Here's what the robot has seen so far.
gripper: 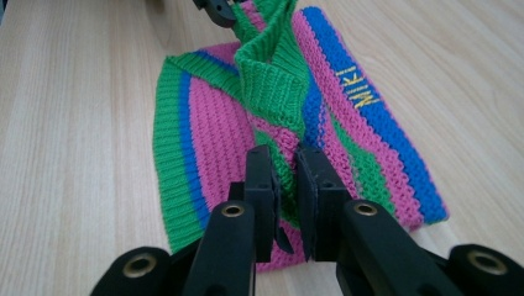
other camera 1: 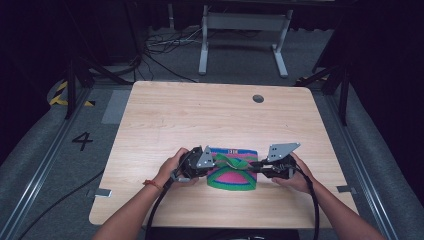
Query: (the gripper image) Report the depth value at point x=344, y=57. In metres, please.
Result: 0.17
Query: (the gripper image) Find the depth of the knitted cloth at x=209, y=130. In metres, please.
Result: 0.17
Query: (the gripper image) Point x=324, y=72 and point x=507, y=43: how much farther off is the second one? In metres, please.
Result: 0.06
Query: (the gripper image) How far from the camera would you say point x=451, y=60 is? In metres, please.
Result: 0.22
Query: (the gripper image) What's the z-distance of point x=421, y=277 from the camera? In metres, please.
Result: 0.05
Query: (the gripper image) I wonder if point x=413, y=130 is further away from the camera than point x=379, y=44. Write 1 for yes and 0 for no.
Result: 0
